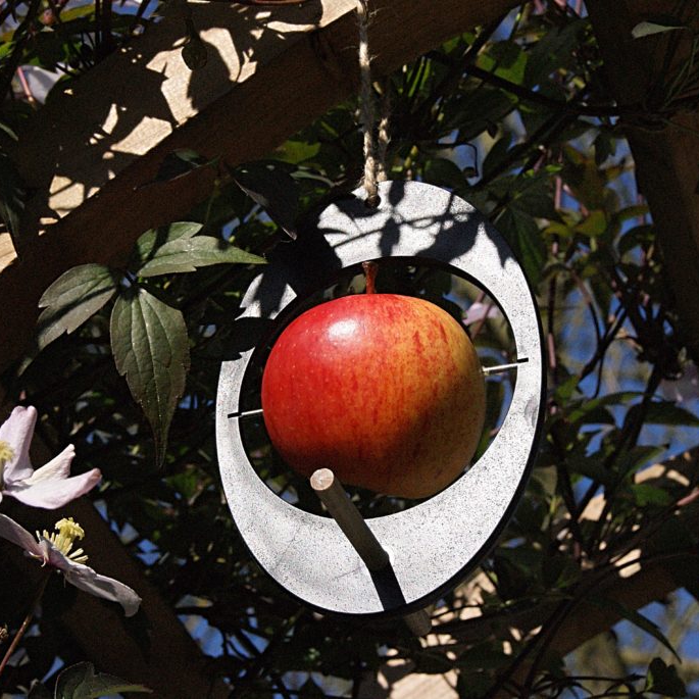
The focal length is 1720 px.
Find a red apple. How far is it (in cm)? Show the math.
Position in the image: (376, 393)
Opposite edges: (265, 365), (483, 420)
Span in the image = sqrt((483 - 265)**2 + (420 - 365)**2) = 225 px
True span ~ 7.4 cm
Distance from the camera = focal length * true span / span in the image = 1720 * 7.4 / 225 = 56.6 cm
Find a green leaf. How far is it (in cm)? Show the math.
Position in the image: (151, 356)
Opposite edges: (139, 287), (161, 463)
Span in the image = sqrt((161 - 139)**2 + (463 - 287)**2) = 177 px
True span ~ 6.2 cm
Distance from the camera = focal length * true span / span in the image = 1720 * 6.2 / 177 = 60.2 cm
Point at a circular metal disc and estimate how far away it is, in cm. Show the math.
Position in the image: (442, 516)
Opposite edges: (354, 614), (433, 188)
Span in the image = sqrt((433 - 354)**2 + (614 - 188)**2) = 433 px
True span ~ 15.2 cm
Distance from the camera = focal length * true span / span in the image = 1720 * 15.2 / 433 = 60.4 cm
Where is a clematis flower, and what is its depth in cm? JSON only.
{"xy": [55, 554], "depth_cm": 54.4}
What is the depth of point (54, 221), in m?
0.65
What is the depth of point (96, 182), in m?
0.66
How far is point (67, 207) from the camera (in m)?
0.65
